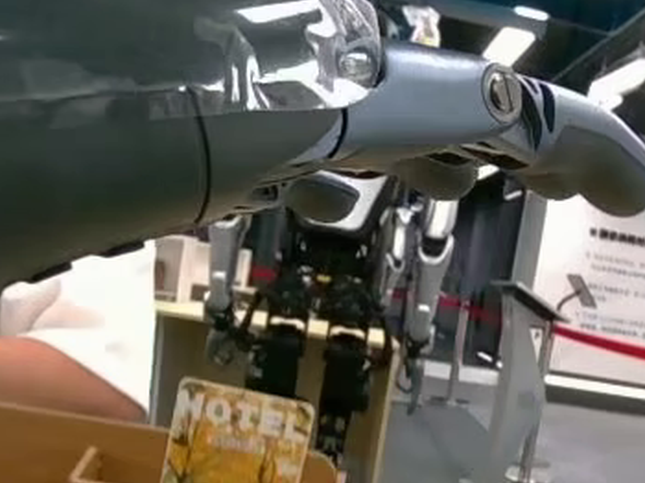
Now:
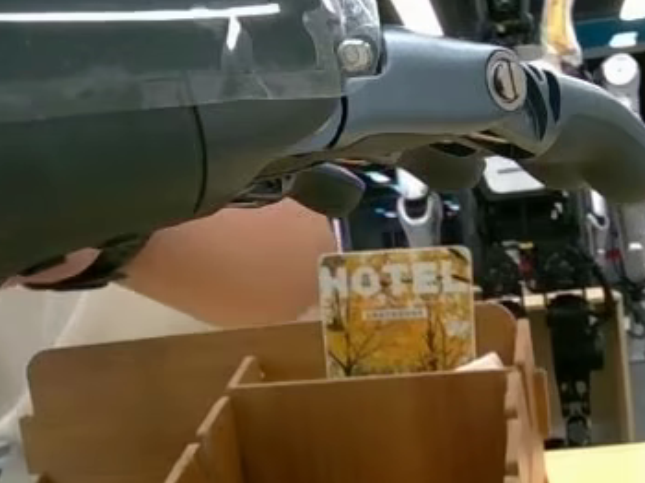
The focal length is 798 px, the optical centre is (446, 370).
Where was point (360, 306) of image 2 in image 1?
[207, 430]
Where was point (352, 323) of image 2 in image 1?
[197, 442]
